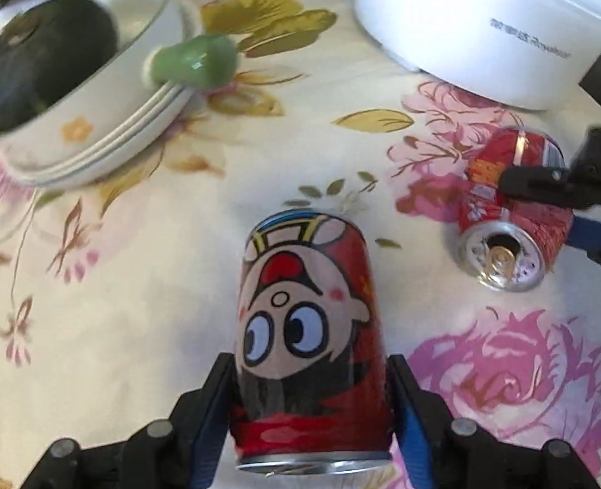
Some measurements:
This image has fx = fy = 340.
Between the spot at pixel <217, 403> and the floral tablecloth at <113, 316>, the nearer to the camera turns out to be the spot at pixel <217, 403>.
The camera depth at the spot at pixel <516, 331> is 4.9 in.
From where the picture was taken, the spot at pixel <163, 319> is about 5.1 in away.
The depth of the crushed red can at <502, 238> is 4.8 in.
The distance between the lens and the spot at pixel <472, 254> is 5.2 in.
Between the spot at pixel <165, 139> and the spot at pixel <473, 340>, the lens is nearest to the spot at pixel <473, 340>.
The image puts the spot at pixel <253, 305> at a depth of 4.0 in.
